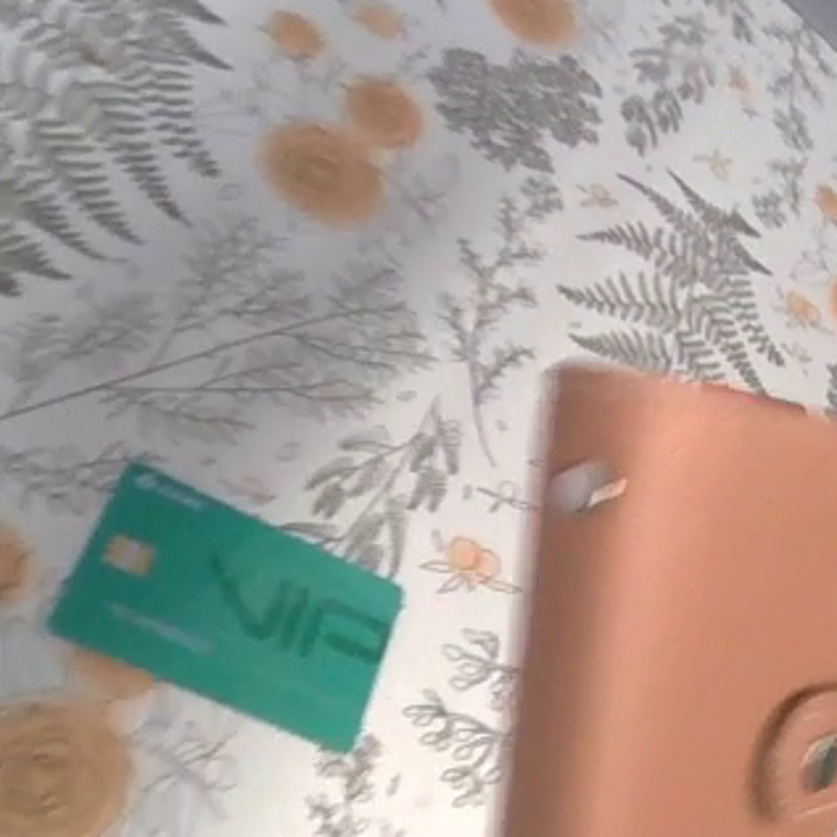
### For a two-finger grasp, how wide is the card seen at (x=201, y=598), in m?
0.050

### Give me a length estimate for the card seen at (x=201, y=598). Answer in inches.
3.3

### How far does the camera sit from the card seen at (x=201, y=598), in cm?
30.6

